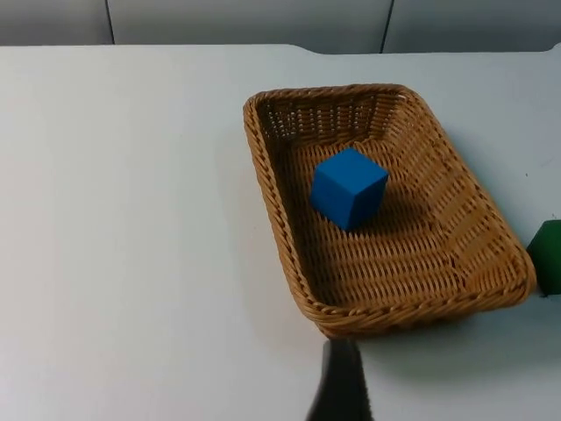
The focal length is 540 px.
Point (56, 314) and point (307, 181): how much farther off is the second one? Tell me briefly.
Measured from the camera, point (307, 181) sits behind point (56, 314) by 0.120 m.
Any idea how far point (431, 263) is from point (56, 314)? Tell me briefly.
Going straight from point (431, 263) to point (56, 314) covers 0.335 m.
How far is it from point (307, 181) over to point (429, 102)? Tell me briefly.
Measured in 3D, the distance from point (307, 181) to point (429, 102) is 0.240 m.
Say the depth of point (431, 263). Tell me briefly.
Seen from the camera, point (431, 263) lies at a depth of 0.506 m.
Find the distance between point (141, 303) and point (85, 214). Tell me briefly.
A straight line from point (141, 303) to point (85, 214) would be 0.124 m long.
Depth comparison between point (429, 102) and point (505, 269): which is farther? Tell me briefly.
Of point (429, 102) and point (505, 269), the more distant from the viewpoint is point (429, 102).
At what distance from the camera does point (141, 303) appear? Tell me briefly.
The estimated depth of point (141, 303) from the camera is 0.466 m.
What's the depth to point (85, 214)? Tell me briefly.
The range from the camera to point (85, 214) is 0.532 m.
